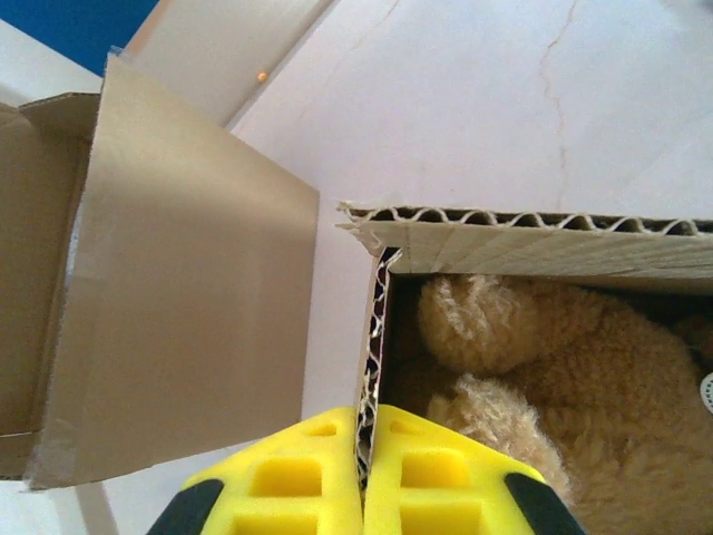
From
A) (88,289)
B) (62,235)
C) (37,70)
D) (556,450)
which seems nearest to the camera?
(556,450)

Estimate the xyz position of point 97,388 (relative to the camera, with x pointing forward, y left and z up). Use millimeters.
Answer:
(228, 136, -64)

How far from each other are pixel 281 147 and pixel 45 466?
361mm

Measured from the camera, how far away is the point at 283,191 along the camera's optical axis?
387 millimetres

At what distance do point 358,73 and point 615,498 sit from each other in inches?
16.60

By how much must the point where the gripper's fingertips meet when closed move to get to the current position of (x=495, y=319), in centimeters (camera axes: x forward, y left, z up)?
(6.3, -4.8, 1.6)

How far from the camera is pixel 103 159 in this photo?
0.23 metres

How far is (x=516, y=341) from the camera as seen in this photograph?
16.0 centimetres

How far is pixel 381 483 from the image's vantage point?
0.204 ft

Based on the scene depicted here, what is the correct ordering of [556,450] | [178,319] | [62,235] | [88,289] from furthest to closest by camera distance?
[62,235] → [178,319] → [88,289] → [556,450]

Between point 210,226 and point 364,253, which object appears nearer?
point 210,226

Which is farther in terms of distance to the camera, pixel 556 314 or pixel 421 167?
pixel 421 167

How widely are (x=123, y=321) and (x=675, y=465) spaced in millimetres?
262

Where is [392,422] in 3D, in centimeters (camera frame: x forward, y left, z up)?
(8.3, -0.7, -2.9)

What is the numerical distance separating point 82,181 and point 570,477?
38.5cm

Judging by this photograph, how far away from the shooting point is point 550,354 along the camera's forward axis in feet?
0.54

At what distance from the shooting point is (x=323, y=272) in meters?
0.42

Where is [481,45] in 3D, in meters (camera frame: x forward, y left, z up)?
(0.392, -0.112, 0.200)

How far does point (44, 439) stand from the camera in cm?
20.4

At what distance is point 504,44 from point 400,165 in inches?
5.41

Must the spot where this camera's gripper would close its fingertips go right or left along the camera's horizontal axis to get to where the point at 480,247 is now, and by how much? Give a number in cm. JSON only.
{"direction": "right", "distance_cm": 2.4}

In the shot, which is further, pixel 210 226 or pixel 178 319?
pixel 210 226

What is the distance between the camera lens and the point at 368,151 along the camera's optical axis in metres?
0.43

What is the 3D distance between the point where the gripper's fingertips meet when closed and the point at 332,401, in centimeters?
31.3

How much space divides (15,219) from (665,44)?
49.2 cm

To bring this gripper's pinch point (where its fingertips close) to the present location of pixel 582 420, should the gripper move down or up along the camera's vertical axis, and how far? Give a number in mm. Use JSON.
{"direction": "down", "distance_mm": 20}

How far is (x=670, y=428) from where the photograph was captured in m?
0.16
